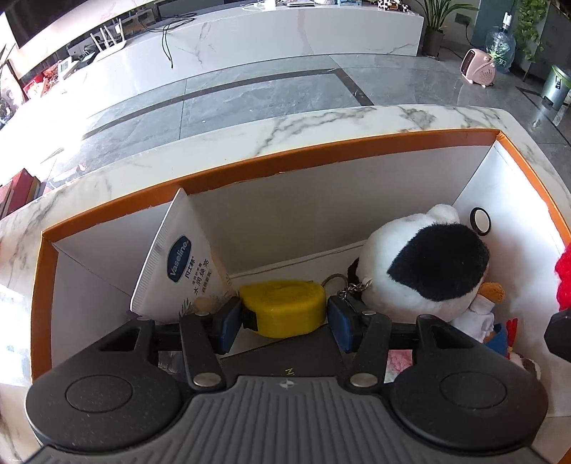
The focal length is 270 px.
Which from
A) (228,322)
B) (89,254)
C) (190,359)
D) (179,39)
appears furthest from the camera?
(179,39)

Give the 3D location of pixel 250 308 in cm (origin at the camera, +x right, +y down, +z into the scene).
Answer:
(-1.9, 3.6, 13.7)

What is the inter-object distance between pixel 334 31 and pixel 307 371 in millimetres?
1569

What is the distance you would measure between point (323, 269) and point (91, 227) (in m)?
0.17

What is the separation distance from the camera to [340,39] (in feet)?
3.81

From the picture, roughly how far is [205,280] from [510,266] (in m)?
0.21

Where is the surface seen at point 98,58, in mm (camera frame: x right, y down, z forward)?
(-1009, -971, 900)

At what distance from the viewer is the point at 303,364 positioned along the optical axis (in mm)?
147

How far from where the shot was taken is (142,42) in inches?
35.77

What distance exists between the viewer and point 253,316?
0.448 ft

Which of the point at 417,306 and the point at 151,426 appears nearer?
the point at 151,426

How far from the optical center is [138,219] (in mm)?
122

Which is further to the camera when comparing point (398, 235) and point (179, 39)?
point (179, 39)

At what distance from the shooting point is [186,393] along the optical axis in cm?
5.6

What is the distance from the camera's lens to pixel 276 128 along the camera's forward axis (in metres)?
0.30

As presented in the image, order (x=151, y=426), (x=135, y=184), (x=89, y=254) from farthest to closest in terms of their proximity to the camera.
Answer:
(x=135, y=184), (x=89, y=254), (x=151, y=426)

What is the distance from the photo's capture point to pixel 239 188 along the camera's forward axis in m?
0.12

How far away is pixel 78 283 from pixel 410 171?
21.7 centimetres

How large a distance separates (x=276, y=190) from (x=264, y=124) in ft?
0.68

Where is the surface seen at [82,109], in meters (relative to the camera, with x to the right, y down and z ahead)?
(-1.186, -0.755, 1.069)

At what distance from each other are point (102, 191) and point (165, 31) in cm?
124.6

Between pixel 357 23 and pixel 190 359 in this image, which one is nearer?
pixel 190 359

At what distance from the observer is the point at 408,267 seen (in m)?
0.12
